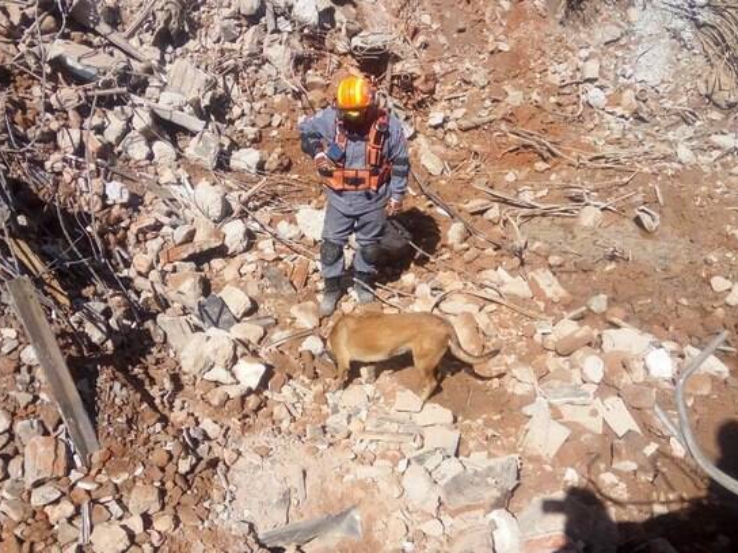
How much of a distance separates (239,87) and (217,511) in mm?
4585

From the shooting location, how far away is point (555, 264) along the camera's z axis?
618 cm

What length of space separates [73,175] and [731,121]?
7.16m

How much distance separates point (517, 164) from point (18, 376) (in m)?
5.37

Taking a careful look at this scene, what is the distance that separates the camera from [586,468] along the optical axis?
4.59 m

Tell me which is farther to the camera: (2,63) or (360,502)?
(2,63)

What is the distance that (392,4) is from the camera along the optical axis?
808 cm

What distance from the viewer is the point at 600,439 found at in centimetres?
475

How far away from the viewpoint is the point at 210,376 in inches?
191

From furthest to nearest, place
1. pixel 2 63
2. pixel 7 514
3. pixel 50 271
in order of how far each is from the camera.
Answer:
1. pixel 2 63
2. pixel 50 271
3. pixel 7 514

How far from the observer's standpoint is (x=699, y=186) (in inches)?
276

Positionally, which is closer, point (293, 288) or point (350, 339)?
point (350, 339)

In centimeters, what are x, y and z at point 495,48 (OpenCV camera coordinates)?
(158, -284, 823)

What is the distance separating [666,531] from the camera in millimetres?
4324

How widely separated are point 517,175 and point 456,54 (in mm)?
1915

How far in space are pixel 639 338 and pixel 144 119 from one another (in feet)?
15.8

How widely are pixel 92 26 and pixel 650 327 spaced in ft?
19.3

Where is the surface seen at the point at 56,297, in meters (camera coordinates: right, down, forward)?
(-2.16, 0.15, 4.65)

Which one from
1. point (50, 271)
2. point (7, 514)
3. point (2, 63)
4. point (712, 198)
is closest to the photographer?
point (7, 514)

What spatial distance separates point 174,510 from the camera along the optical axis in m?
4.11

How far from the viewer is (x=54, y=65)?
606 cm

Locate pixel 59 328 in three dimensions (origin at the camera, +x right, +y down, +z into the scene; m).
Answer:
(-2.06, 0.35, 4.48)

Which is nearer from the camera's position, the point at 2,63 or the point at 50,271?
the point at 50,271
